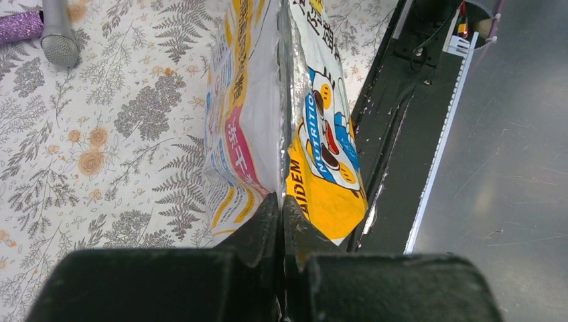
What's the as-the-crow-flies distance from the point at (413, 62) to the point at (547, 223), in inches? I get 11.7in.
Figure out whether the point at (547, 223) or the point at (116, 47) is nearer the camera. The point at (547, 223), by the look of it.
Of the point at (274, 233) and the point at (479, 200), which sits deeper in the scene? The point at (479, 200) is further away.
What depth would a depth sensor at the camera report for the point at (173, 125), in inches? Depth: 17.7in.
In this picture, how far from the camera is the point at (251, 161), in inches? It's 6.4in away.
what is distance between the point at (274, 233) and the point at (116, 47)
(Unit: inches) They're about 21.2in apart.
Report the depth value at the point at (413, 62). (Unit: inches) 18.1in, roughly.
